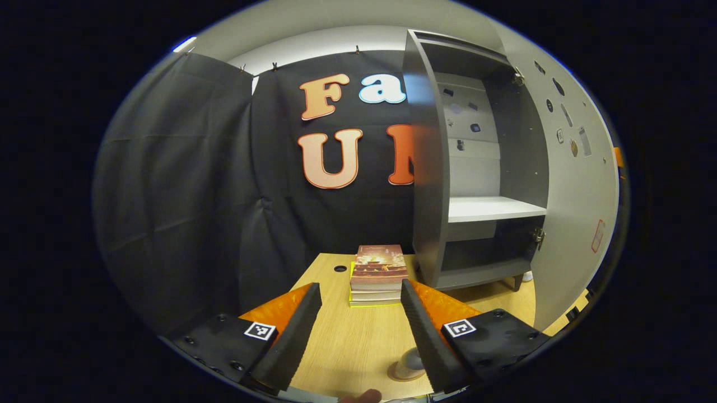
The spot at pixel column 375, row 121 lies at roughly 0.77m from the camera.
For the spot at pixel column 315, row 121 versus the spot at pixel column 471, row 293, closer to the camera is the spot at pixel column 471, row 293.
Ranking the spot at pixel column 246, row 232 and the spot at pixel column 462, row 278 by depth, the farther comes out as the spot at pixel column 246, row 232.
